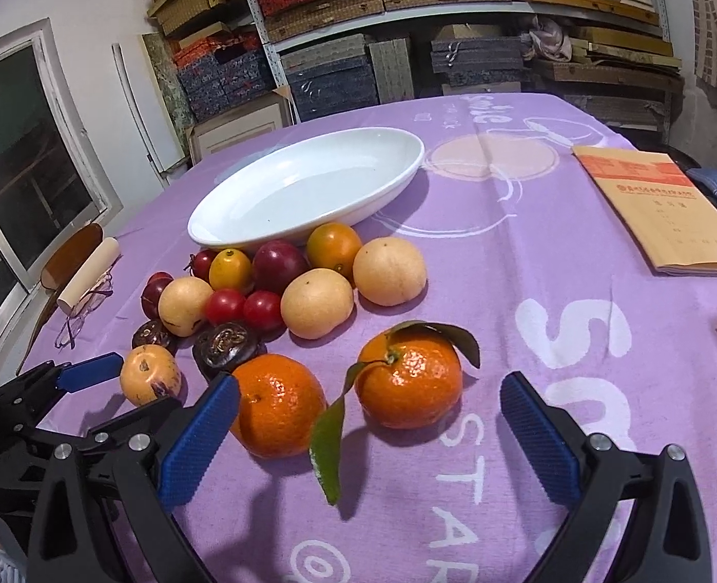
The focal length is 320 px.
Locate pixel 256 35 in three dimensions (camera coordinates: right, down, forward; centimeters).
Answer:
(-54.7, -133.1, 117.7)

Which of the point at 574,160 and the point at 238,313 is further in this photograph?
the point at 574,160

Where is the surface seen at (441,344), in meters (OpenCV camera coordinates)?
(0.033, 0.021, 0.122)

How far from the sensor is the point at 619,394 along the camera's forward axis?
10.7 centimetres

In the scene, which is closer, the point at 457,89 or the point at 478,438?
the point at 478,438

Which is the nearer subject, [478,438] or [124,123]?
[478,438]

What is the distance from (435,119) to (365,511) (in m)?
0.535

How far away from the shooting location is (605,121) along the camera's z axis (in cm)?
88.0

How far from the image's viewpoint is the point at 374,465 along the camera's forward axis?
0.125 m

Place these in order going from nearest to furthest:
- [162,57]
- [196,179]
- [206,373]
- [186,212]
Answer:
[206,373]
[186,212]
[196,179]
[162,57]

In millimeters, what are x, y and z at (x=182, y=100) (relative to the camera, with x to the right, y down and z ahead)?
(-1009, -1071, 1337)

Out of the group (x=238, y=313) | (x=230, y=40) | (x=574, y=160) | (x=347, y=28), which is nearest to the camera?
(x=238, y=313)

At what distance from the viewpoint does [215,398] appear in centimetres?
9.1

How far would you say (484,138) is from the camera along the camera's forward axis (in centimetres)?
35.7

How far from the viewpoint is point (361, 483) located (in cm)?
12.0

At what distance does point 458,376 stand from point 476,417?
0.086ft

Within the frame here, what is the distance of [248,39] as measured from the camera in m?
1.230

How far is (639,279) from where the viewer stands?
146 mm

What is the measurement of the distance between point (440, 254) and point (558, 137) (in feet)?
0.975

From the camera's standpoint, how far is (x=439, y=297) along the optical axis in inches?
7.30

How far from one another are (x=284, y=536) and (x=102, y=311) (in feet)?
1.195

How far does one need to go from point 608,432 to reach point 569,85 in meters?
1.408

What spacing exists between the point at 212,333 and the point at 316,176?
250 millimetres
